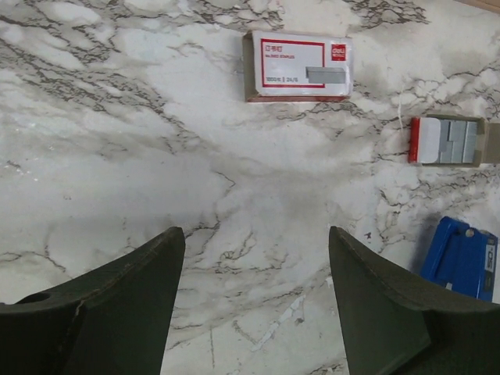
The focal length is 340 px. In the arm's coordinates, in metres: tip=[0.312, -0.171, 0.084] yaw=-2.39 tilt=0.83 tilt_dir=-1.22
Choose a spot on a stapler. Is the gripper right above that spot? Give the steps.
Stapler: at (460, 259)
Spot straight below the gripper: (215, 208)
Offset right in the picture ≈ 0.187 m
Offset up in the picture ≈ -0.049 m
Picture right, in the arm's axes = (cos(yaw), sin(yaw)) = (cos(-2.39), sin(-2.39)) = (-0.731, -0.683)
Picture up, in the arm's axes = (-sin(yaw), cos(yaw)) = (0.683, -0.731)
Move = offset right × picture right + offset up × picture up = 0.187 × (-0.731, -0.683) + (-0.049) × (0.683, -0.731) = (-0.170, -0.092) m
Goal = tip + move = (0.312, -0.171) + (-0.170, -0.092) = (0.142, -0.263) m
Length of the move = √((-0.170)² + (-0.092)²) = 0.193 m
Lined up (within 0.02 m)? 0.193 ≥ 0.02, so no
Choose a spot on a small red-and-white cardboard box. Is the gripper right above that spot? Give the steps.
Small red-and-white cardboard box: at (297, 66)
Spot straight below the gripper: (215, 208)
Offset right in the picture ≈ 0.047 m
Offset up in the picture ≈ 0.087 m
Picture right, in the arm's axes = (cos(yaw), sin(yaw)) = (cos(-2.39), sin(-2.39)) = (-0.731, -0.683)
Picture up, in the arm's axes = (-sin(yaw), cos(yaw)) = (0.683, -0.731)
Move = offset right × picture right + offset up × picture up = 0.047 × (-0.731, -0.683) + 0.087 × (0.683, -0.731) = (0.025, -0.096) m
Goal = tip + move = (0.312, -0.171) + (0.025, -0.096) = (0.337, -0.267) m
Length of the move = √(0.025² + (-0.096)²) = 0.099 m
Lined up (within 0.02 m)? 0.099 ≥ 0.02, so no
